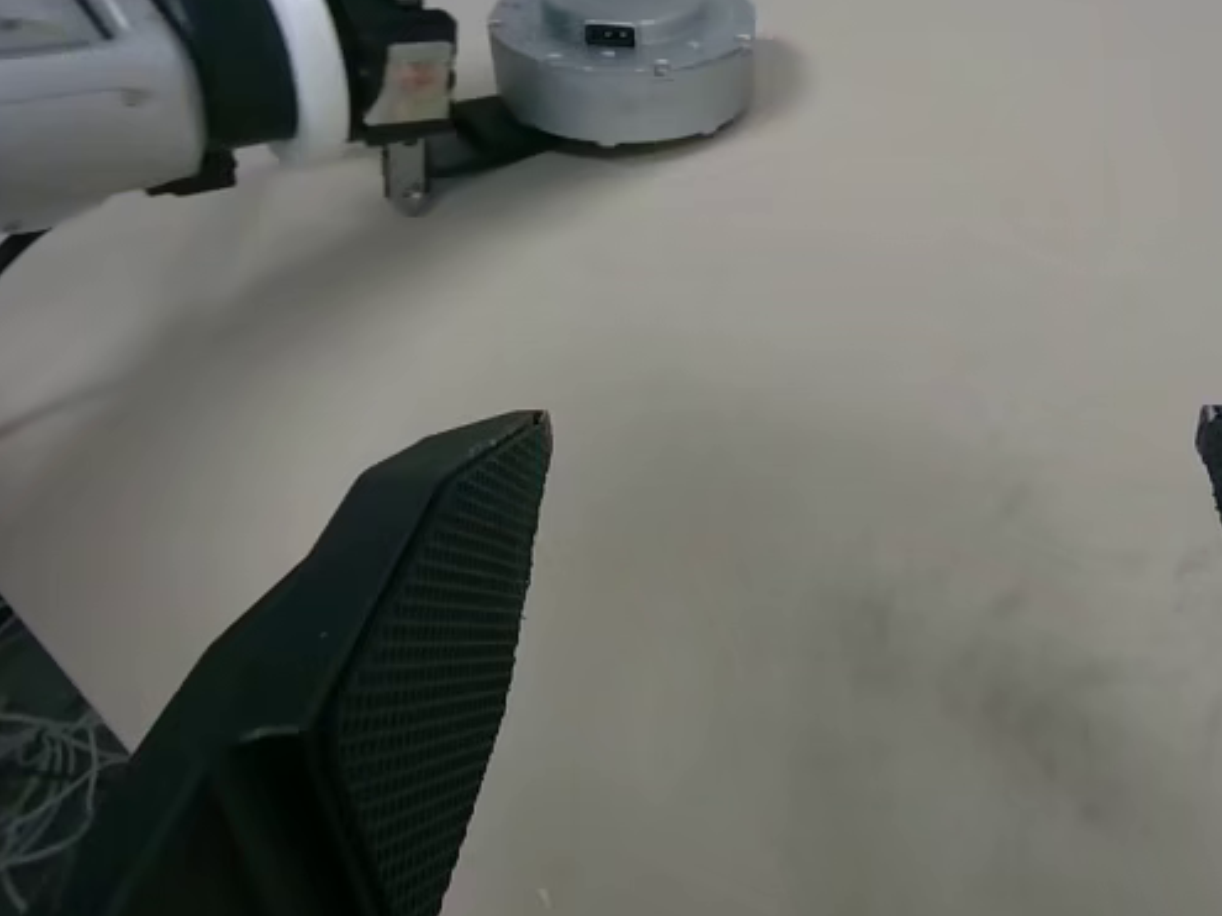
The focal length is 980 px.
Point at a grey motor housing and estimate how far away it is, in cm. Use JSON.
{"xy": [615, 53], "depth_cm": 30.2}
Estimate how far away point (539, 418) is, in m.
0.10
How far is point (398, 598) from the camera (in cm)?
6.5
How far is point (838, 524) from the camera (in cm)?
20.2
